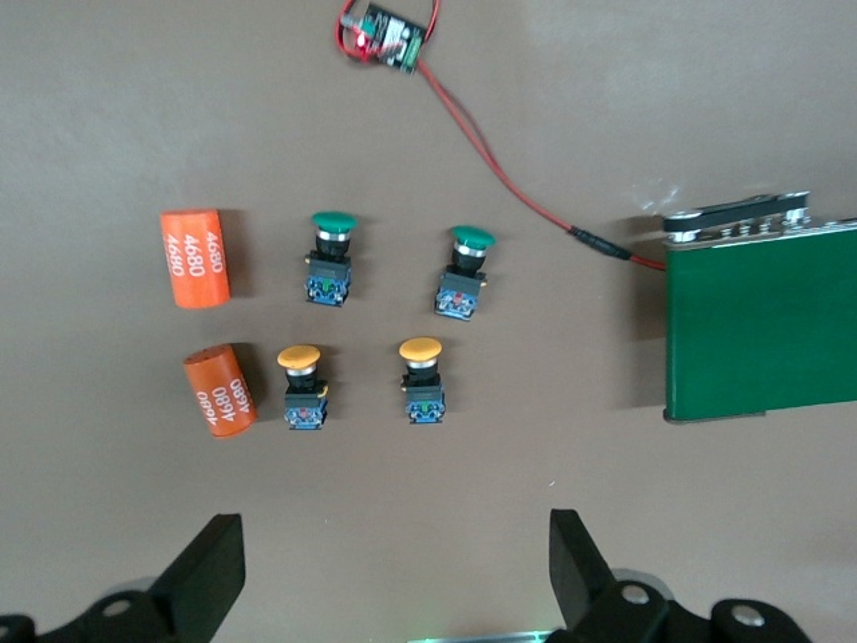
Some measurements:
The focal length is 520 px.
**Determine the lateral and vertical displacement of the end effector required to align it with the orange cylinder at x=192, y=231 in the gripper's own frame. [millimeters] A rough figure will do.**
Left: 191 millimetres / up: 119 millimetres.

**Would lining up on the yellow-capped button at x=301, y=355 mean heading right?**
No.

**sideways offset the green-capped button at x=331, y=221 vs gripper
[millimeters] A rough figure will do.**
Left: 76 millimetres.

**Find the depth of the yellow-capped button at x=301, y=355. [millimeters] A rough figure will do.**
484 millimetres.

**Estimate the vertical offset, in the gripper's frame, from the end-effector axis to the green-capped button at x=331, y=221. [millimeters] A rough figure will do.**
Up: 127 millimetres.

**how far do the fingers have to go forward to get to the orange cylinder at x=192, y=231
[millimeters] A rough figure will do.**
277 millimetres.

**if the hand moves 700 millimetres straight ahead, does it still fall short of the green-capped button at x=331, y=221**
No.

